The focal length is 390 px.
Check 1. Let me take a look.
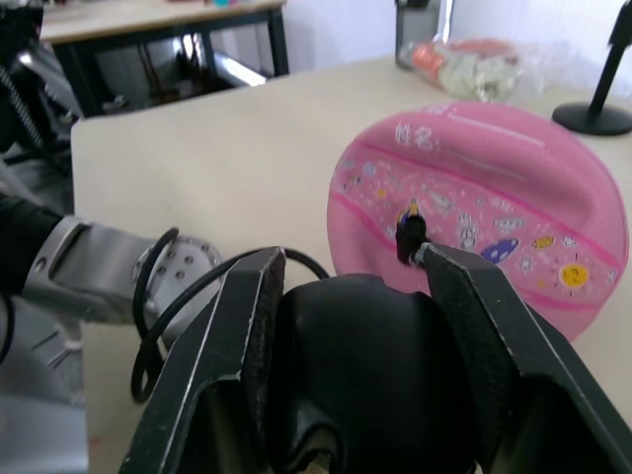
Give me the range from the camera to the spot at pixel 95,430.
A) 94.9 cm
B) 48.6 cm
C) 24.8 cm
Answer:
C) 24.8 cm
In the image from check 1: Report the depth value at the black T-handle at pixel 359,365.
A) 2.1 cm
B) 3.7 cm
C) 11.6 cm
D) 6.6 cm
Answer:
D) 6.6 cm
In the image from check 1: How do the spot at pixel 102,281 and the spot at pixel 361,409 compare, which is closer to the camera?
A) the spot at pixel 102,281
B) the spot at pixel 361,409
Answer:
B) the spot at pixel 361,409
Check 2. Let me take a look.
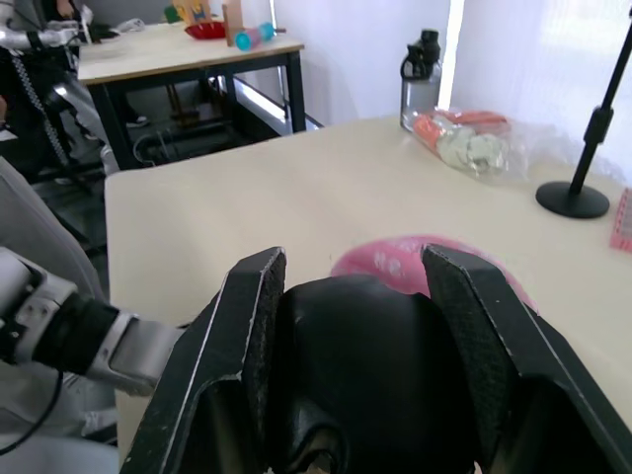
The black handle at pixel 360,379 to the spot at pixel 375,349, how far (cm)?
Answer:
0.7 cm
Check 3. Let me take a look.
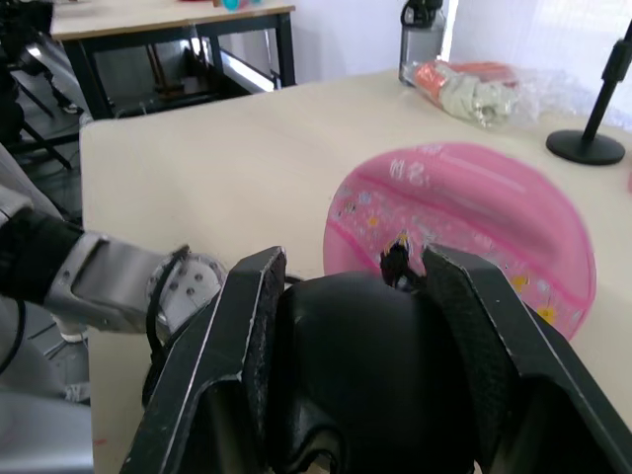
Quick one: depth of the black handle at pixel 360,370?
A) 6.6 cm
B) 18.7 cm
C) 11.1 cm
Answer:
A) 6.6 cm
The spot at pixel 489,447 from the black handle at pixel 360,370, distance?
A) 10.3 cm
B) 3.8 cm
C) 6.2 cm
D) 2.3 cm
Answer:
D) 2.3 cm
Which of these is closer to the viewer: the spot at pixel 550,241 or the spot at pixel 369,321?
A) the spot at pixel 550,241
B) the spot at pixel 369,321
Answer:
B) the spot at pixel 369,321
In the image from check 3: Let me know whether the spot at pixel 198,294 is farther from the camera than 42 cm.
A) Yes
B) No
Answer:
B) No
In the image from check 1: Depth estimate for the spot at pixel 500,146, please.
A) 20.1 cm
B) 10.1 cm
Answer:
A) 20.1 cm
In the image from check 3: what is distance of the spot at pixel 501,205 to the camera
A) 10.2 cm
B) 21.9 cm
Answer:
B) 21.9 cm
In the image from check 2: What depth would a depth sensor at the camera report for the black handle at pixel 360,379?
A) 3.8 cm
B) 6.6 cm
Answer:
B) 6.6 cm
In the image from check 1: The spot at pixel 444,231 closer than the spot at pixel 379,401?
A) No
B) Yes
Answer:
A) No
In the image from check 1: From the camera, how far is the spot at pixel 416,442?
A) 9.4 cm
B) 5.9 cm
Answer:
B) 5.9 cm
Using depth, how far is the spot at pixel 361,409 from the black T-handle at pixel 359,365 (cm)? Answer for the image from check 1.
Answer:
0.7 cm
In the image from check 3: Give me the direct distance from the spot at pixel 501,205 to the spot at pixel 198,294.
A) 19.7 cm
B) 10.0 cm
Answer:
A) 19.7 cm
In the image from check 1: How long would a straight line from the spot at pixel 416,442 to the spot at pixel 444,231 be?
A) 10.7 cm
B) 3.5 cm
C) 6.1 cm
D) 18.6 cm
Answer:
D) 18.6 cm
